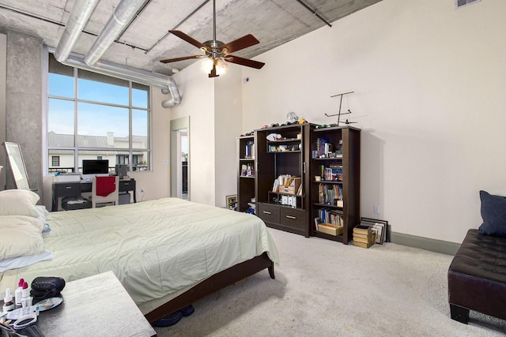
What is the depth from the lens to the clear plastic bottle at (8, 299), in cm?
88.9
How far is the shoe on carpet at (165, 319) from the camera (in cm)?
175.4
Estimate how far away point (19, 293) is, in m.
0.903
